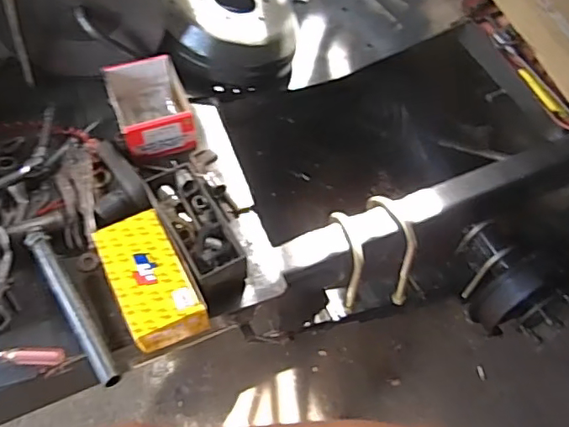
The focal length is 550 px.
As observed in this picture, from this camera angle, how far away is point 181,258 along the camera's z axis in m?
0.82

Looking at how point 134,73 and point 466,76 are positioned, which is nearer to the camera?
point 134,73

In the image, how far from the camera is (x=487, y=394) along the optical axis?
1.40 metres

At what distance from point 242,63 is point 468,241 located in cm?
68.3

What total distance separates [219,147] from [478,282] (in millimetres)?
715

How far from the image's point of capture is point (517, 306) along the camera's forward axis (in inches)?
46.51

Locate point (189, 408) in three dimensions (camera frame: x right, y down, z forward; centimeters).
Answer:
(-23.3, 48.2, 138.5)

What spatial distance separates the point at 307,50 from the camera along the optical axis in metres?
1.23

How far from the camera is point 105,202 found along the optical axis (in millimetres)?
914

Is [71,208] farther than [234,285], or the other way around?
[71,208]

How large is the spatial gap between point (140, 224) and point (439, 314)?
0.94 m

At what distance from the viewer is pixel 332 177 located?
1.70 meters

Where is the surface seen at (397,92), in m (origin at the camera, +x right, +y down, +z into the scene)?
(0.368, -0.391, 1.774)

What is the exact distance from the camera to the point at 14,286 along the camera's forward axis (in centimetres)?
87.3

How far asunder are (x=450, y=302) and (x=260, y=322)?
72.3 centimetres

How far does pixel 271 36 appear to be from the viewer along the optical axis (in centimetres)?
108.3

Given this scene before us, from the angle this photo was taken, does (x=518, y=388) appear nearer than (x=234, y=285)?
No

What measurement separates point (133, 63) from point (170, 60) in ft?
0.21

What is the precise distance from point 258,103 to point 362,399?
973 mm

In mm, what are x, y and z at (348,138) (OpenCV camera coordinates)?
(198, -233, 1707)

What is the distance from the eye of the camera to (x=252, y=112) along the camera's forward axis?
5.995 feet

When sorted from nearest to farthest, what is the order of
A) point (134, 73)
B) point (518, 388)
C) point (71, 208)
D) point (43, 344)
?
point (43, 344) < point (71, 208) < point (134, 73) < point (518, 388)

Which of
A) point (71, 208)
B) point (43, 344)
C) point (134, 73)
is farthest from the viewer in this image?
point (134, 73)
